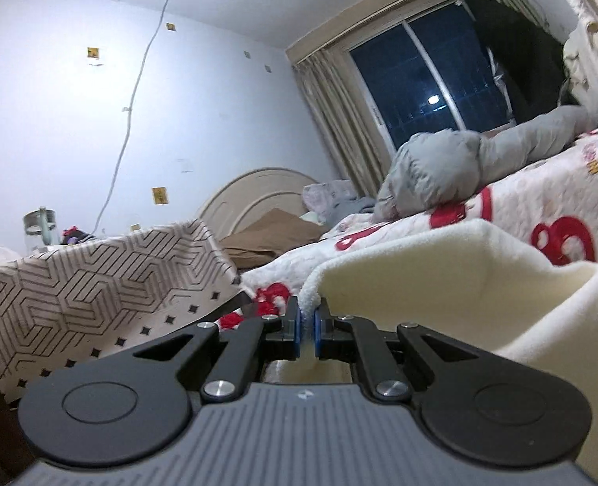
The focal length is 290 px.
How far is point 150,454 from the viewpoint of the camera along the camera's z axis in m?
0.04

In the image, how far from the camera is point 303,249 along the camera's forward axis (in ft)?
3.46

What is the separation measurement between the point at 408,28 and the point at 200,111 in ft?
9.43

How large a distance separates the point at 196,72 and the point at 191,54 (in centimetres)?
21.1

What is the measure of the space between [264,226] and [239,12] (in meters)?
2.12

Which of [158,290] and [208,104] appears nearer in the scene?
[158,290]

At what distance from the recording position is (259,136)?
6.852ft

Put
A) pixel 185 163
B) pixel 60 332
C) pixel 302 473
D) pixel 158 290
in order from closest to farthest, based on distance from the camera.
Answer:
pixel 302 473, pixel 60 332, pixel 158 290, pixel 185 163

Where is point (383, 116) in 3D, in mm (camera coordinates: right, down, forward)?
(1035, -1543, 3273)

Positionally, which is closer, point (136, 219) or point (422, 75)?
point (136, 219)

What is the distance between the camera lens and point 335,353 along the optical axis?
10.0 cm

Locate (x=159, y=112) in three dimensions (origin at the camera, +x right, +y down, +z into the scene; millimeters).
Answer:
(-826, -763, 1478)

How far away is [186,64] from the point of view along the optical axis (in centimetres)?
172.6

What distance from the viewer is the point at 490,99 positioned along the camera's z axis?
2571 millimetres

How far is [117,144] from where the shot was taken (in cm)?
124.2

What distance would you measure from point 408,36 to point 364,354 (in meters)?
4.00

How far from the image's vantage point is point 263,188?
1744 millimetres

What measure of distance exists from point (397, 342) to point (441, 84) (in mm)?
3710

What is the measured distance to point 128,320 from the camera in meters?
0.45

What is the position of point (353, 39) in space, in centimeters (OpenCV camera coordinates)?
(67.2, -252.7, 299.7)

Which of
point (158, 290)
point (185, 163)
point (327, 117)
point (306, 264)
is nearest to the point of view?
point (158, 290)

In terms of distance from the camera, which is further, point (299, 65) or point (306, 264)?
point (299, 65)

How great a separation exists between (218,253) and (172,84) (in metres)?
1.60
